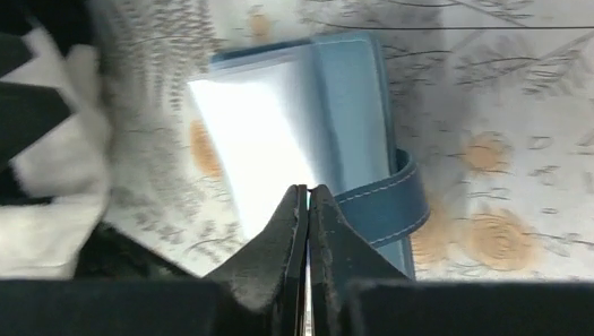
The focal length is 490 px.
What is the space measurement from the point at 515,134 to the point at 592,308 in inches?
6.60

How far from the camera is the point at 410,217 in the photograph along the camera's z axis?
166 mm

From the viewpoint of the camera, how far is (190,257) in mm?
385

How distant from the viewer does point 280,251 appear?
9.3 cm

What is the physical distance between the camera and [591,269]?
0.183m

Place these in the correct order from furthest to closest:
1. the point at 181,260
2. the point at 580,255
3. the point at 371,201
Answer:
the point at 181,260 → the point at 580,255 → the point at 371,201

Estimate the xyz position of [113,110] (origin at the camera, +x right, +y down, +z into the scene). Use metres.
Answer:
(-0.147, -0.047, 0.394)

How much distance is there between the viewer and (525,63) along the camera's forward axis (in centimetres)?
17.3

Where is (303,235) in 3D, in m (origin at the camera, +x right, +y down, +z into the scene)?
(0.001, 0.014, 0.104)

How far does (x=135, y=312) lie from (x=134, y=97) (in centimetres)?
35.6

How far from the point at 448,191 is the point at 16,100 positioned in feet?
0.574

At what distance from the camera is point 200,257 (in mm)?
375

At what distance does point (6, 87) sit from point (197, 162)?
0.551 ft

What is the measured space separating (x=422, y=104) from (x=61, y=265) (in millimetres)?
231

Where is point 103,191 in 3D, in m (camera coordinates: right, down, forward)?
(-0.116, 0.014, 0.297)

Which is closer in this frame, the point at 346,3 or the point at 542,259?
the point at 542,259

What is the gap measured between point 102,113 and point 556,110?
31.8cm

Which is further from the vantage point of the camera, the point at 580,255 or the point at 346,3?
the point at 346,3

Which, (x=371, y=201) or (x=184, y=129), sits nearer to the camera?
(x=371, y=201)

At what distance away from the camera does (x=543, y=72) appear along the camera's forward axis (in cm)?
17.0

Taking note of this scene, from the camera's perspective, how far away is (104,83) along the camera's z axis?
389 millimetres

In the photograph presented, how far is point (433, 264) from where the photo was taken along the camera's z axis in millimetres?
232

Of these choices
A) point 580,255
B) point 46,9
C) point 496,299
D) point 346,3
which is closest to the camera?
point 496,299
